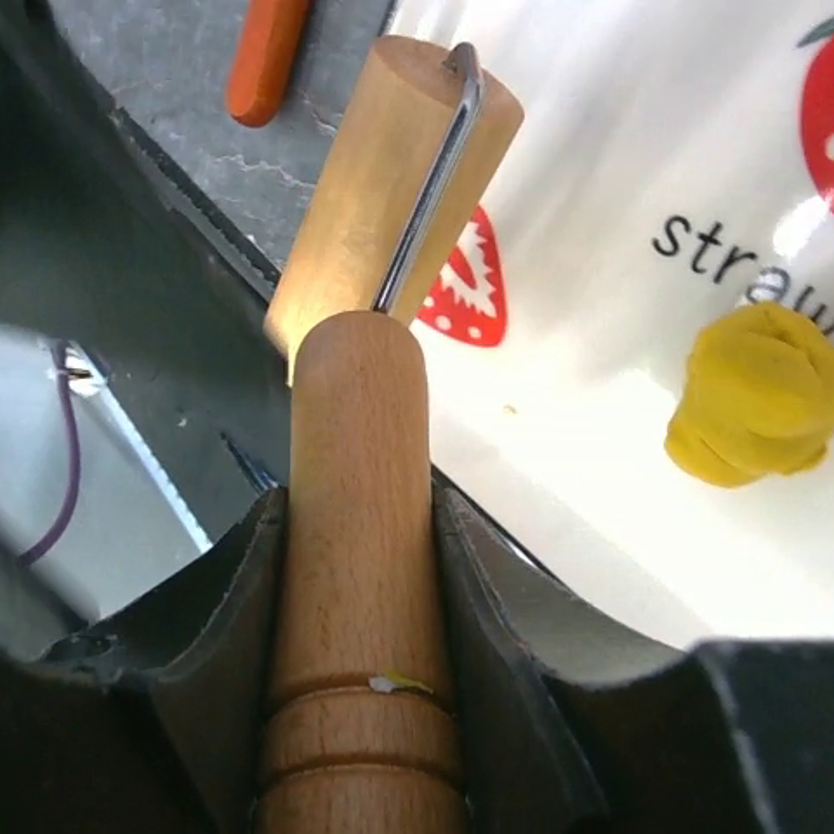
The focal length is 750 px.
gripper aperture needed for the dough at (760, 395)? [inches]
Around 1.4 inches.

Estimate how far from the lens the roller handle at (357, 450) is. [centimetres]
Around 12.9 centimetres.

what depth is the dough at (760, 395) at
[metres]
Around 0.163 metres.

